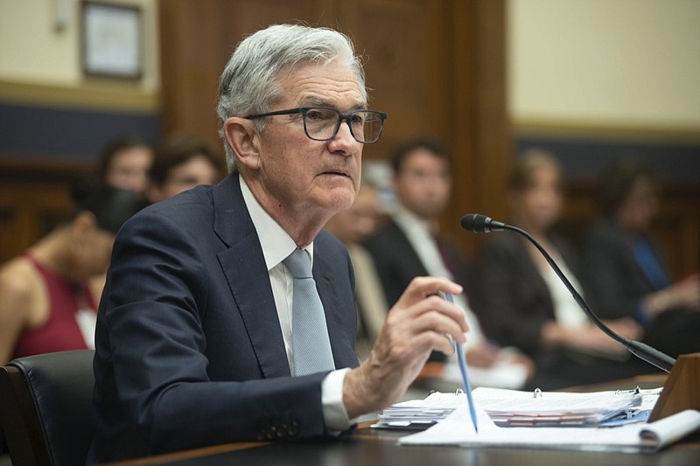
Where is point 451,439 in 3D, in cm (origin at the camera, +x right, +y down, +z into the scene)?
(14, 28, 262)

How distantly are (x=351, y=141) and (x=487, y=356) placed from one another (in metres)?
4.72

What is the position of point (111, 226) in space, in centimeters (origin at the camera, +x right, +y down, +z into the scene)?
(-81, -2, 655)

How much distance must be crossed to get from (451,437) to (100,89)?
19.7 ft

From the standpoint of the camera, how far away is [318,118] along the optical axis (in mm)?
3543

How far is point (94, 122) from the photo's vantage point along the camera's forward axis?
27.8ft

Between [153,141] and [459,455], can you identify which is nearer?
[459,455]

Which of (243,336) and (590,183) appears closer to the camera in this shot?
(243,336)

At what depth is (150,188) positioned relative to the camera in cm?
685

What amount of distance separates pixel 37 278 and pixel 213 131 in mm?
2695

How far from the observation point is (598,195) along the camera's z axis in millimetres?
10977

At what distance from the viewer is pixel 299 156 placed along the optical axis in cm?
355

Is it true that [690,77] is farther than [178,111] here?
Yes

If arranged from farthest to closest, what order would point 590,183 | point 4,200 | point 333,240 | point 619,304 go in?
1. point 590,183
2. point 619,304
3. point 4,200
4. point 333,240

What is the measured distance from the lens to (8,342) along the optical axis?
5809mm

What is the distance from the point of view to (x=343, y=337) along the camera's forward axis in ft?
12.3

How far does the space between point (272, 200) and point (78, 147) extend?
487 cm

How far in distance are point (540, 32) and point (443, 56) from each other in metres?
0.69

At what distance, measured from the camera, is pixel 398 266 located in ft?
28.0

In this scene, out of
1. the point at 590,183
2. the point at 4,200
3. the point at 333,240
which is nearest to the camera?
the point at 333,240

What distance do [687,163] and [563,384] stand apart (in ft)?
16.0

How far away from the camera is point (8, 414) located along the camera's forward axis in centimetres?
330

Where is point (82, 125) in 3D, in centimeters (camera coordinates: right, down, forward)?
(-116, -47, 841)
